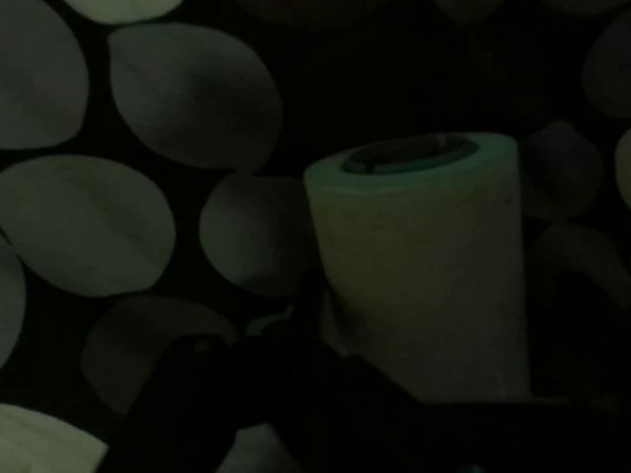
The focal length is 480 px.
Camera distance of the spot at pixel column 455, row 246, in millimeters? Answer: 123
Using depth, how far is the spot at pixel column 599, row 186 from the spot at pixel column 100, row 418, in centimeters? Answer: 19.8
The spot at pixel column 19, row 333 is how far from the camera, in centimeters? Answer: 17.8
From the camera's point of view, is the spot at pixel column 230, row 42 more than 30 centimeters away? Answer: no
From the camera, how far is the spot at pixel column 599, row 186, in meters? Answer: 0.158
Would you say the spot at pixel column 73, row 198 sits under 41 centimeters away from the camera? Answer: yes
